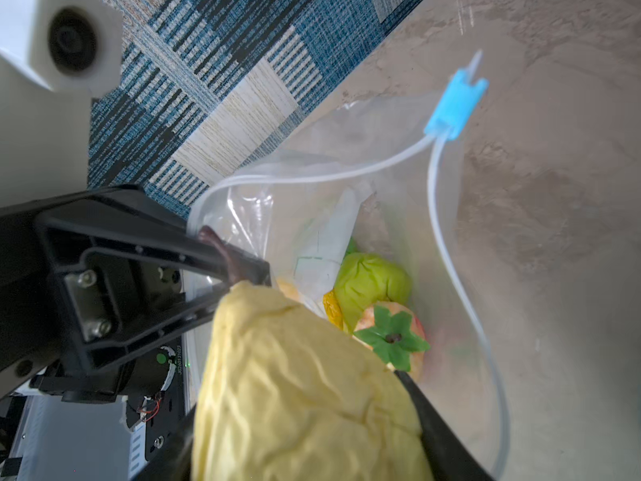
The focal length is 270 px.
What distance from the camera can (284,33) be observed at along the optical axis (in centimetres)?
46.8

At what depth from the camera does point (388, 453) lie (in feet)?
0.184

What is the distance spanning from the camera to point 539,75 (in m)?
0.289

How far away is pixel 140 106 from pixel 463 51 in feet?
1.672

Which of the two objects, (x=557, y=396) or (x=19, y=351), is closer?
(x=19, y=351)

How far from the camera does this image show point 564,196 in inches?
9.20

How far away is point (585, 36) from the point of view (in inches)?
11.00

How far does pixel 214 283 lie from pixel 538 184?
282 millimetres

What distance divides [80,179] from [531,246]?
310 mm

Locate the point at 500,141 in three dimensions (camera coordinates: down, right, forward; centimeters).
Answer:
(-9.6, 18.4, 28.3)

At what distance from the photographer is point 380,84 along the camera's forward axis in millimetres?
426

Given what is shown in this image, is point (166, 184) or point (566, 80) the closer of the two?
point (566, 80)

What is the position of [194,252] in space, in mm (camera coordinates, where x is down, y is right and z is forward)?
(4, -49, 104)

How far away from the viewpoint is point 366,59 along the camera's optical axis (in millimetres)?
473

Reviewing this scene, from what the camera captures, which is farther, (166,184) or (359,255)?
(166,184)

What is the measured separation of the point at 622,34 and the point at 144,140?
653 millimetres

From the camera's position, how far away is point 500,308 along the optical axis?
22.6cm
